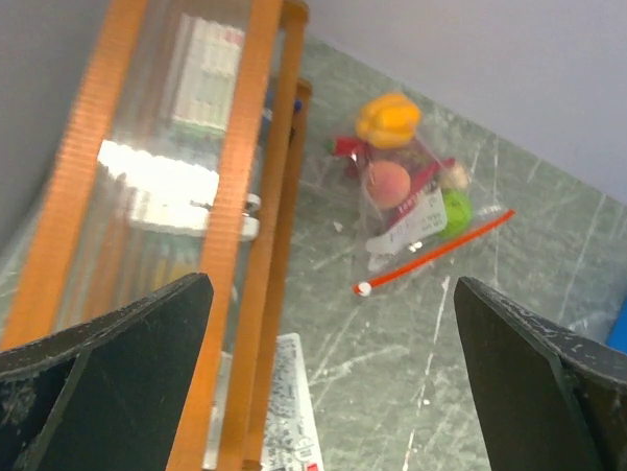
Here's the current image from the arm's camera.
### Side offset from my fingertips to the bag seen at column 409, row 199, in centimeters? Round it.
right 8 centimeters

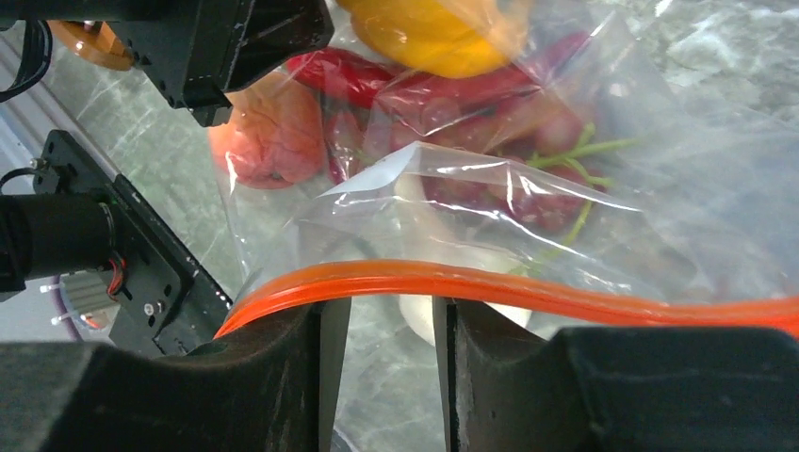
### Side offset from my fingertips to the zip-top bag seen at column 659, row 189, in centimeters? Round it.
right 12 centimeters

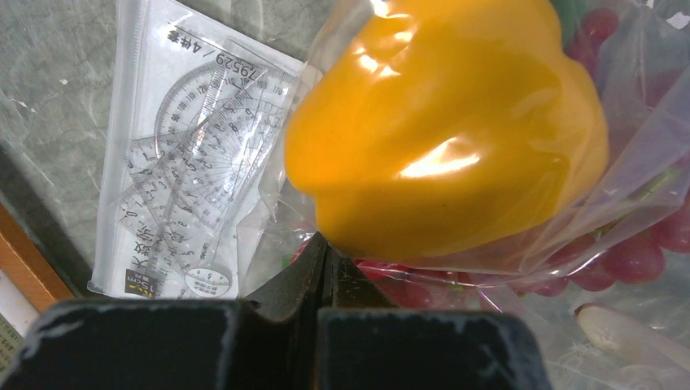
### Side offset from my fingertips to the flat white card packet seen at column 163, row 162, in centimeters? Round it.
left 8 centimeters

